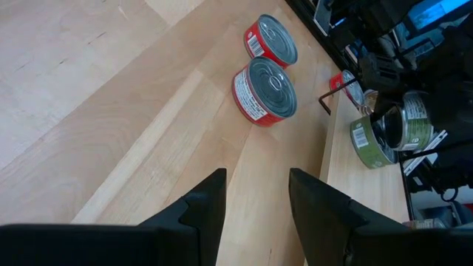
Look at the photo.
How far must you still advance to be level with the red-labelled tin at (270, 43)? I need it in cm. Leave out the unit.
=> 26.7
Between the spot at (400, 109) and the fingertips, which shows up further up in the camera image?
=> the spot at (400, 109)
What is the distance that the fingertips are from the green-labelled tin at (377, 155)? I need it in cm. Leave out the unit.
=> 29.8
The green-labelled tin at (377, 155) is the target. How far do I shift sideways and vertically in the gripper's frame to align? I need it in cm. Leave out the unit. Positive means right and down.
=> [18.8, 8.7]
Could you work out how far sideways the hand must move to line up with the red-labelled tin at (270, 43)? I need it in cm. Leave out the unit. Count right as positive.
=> 3.4
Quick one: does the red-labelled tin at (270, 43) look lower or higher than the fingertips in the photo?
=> higher
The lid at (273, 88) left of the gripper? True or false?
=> false
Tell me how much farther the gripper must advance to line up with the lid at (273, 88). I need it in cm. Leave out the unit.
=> 20.6
